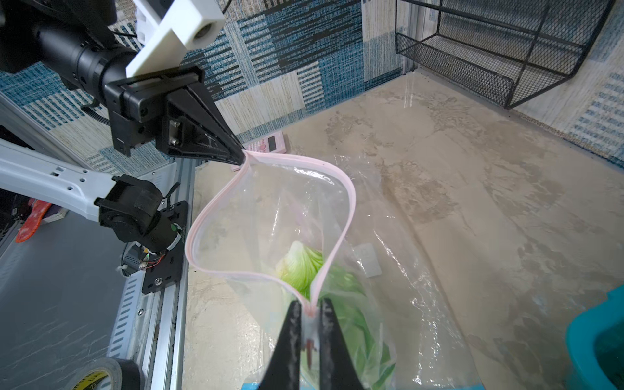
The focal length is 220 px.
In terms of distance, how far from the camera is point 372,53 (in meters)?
0.672

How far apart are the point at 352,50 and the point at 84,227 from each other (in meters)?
0.864

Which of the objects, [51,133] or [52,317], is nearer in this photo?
[52,317]

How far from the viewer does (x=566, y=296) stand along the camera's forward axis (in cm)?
26.1

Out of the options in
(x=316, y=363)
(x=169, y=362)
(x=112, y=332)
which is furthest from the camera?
(x=112, y=332)

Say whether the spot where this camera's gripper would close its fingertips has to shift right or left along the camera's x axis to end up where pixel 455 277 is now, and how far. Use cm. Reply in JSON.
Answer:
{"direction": "right", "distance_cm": 20.2}

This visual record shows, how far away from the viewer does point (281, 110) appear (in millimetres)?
697

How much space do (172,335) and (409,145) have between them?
553 millimetres

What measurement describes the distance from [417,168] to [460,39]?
0.351 metres

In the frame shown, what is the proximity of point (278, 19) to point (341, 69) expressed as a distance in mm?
223

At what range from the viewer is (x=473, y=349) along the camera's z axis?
25.2cm

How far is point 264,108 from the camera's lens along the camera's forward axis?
677mm

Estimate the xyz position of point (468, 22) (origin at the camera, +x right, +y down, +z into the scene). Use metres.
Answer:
(0.368, -0.364, 0.502)

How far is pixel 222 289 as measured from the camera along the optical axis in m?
0.376

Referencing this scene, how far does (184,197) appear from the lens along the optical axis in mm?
558

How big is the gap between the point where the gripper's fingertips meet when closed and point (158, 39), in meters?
0.215

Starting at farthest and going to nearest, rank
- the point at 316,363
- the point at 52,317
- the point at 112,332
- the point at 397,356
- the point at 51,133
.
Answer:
the point at 51,133, the point at 52,317, the point at 112,332, the point at 397,356, the point at 316,363

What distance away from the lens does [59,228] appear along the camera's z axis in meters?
0.593

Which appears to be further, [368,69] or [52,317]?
[368,69]

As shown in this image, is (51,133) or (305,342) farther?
(51,133)

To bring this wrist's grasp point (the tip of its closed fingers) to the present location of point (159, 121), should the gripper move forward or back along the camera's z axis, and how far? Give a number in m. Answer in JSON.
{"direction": "forward", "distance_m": 0.112}

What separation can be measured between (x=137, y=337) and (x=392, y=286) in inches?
16.22

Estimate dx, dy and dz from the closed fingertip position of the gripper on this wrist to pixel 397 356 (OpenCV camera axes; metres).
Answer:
(0.107, 0.133, 0.169)

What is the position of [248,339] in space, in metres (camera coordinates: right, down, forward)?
(-0.086, 0.197, 0.317)

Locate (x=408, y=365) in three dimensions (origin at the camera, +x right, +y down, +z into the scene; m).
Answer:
(0.117, 0.189, 0.257)

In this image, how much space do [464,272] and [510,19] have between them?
0.476 metres

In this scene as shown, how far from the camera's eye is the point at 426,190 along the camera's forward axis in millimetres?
397
